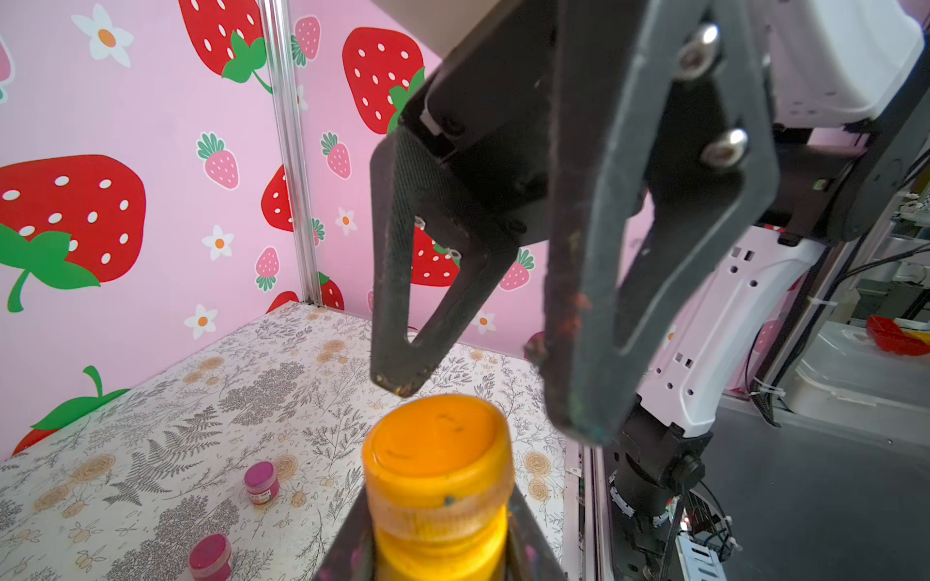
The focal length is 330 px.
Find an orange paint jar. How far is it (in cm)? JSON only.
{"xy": [437, 538], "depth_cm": 6.0}
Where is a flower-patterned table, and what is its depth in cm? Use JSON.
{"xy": [150, 427], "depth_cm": 48.0}
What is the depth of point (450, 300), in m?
0.132
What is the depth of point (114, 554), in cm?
33.9
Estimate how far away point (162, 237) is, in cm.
54.4
